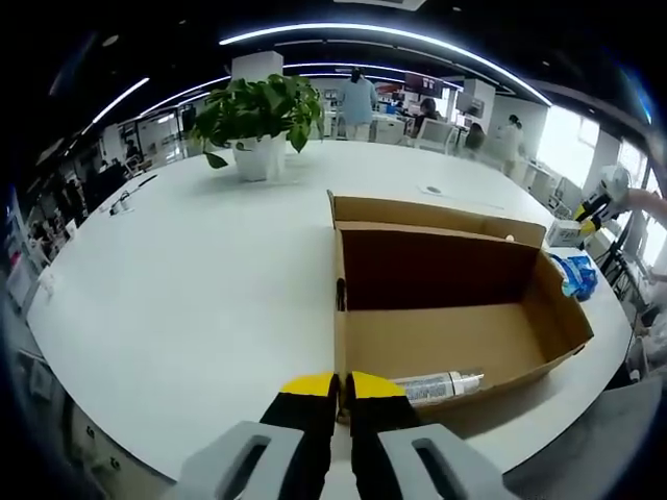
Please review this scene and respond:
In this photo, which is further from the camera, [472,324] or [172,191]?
[172,191]

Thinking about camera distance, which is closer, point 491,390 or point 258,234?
point 491,390

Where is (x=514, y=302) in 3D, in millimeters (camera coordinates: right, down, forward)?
(261, 47, 260)

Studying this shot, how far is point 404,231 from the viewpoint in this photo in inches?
7.82

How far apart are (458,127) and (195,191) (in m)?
3.73

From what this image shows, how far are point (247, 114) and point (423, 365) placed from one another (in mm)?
531

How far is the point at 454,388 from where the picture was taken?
154 millimetres

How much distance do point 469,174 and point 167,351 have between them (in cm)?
103.4

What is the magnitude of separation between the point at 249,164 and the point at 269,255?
333 mm

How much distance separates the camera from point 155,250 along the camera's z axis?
1.011 ft

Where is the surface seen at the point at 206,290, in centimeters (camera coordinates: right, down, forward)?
(-18.4, 2.5, 25.5)

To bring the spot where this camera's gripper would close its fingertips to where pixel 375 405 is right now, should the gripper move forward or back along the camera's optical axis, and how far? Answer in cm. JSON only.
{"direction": "back", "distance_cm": 5.0}

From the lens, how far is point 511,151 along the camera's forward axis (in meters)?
2.18

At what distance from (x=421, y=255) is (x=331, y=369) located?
0.471 feet

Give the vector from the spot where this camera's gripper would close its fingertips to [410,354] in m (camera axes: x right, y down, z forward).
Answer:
(0.069, 0.033, 0.079)

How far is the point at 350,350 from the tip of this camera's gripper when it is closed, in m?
0.08

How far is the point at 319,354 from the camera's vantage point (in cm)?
20.7

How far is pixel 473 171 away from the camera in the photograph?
796 millimetres

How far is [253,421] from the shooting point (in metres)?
0.15

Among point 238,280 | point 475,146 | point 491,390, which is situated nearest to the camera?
point 491,390

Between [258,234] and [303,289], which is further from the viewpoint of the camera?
[258,234]

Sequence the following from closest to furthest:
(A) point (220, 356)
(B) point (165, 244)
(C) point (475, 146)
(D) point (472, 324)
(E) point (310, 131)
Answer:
1. (A) point (220, 356)
2. (D) point (472, 324)
3. (B) point (165, 244)
4. (E) point (310, 131)
5. (C) point (475, 146)

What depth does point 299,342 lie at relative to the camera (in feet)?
0.71

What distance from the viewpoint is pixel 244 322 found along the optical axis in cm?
22.6

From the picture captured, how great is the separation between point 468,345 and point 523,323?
4.72 inches

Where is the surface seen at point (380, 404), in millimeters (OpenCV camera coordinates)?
(15, 53, 76)

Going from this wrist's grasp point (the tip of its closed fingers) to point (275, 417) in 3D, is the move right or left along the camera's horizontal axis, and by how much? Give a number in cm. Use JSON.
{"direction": "left", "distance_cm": 2.2}
